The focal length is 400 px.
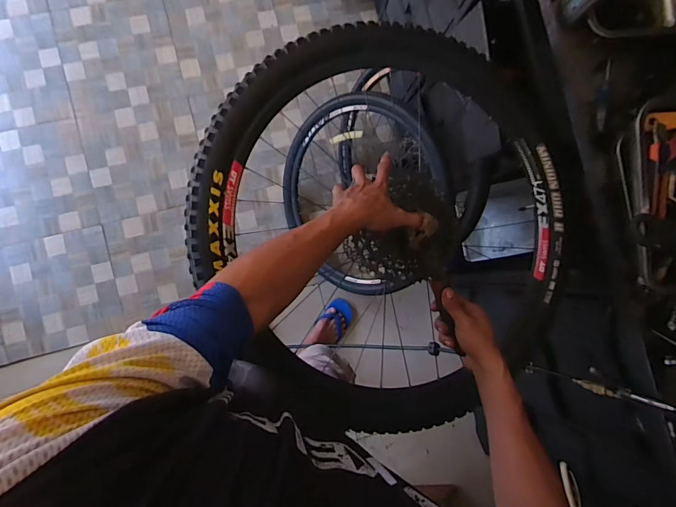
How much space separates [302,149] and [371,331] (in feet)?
2.272

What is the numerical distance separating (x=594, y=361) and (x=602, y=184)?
357 mm

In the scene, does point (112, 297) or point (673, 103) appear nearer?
point (673, 103)

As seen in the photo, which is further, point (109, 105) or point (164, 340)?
point (109, 105)

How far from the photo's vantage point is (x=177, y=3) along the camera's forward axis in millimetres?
1493

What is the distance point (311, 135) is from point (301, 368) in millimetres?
893

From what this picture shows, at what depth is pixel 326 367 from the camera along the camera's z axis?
0.848 metres

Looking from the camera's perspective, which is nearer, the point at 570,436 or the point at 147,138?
the point at 570,436

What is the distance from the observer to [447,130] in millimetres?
1164

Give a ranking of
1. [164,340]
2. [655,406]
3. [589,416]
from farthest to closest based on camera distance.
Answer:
[589,416], [655,406], [164,340]

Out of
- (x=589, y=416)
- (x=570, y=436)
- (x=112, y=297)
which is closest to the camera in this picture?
(x=589, y=416)

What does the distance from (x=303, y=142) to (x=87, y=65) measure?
0.849 metres

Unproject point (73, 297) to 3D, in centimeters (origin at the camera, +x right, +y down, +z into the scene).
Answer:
(-93.5, 15.5, 140.0)

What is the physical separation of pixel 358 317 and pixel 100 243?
0.968m

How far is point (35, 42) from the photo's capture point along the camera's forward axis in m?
1.427

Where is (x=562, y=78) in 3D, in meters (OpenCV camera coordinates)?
(0.405, -0.316, 0.713)

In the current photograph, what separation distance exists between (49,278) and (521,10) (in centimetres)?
161.0

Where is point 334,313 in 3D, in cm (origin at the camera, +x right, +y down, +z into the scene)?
(-1.4, 22.2, 145.5)

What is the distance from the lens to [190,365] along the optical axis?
29.4 cm

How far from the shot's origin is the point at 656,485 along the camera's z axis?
0.732m

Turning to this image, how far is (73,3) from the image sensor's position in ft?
4.726

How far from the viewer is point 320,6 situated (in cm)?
154.6

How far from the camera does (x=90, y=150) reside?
1.427 meters
